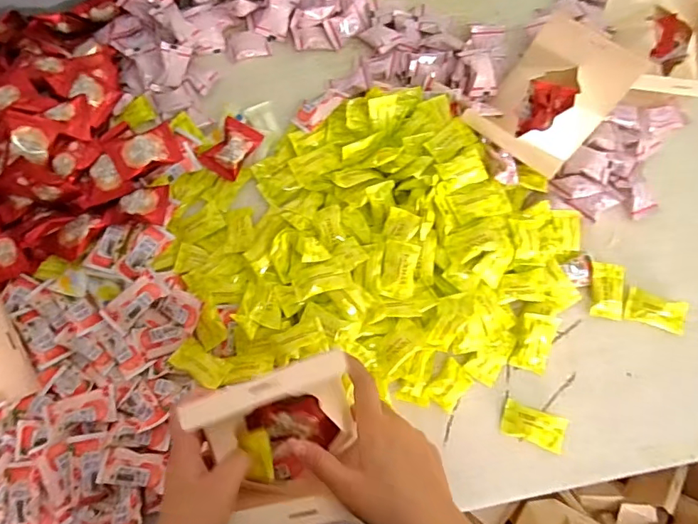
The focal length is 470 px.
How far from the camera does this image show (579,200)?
1.983ft

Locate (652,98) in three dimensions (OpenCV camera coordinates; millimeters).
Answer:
(400, -221, 675)

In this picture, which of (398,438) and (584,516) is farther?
(584,516)

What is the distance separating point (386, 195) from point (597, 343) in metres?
0.296

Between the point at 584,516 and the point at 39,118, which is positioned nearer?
the point at 39,118

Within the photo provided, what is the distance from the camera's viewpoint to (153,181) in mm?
553

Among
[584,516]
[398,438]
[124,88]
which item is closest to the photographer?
[398,438]

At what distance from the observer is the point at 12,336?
0.474 meters

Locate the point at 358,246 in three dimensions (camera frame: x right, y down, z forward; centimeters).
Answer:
(0.9, -1.9, 54.7)

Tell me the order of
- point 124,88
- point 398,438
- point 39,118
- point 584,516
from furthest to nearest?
point 584,516 → point 124,88 → point 39,118 → point 398,438

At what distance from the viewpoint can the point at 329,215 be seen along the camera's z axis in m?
0.549

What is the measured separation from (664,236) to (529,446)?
306 millimetres

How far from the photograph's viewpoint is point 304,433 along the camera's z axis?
1.279 feet

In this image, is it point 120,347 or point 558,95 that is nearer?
point 120,347

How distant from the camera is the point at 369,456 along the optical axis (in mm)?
353

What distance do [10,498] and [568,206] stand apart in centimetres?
70.0

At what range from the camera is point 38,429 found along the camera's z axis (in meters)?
0.473

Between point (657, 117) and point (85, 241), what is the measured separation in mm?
732

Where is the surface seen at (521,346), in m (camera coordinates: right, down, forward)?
(0.192, 0.094, 0.565)

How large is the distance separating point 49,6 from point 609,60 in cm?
71.2

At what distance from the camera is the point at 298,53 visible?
0.633 meters

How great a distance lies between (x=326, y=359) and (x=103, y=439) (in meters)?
0.299

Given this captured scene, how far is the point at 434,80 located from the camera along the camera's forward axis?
62.3 cm
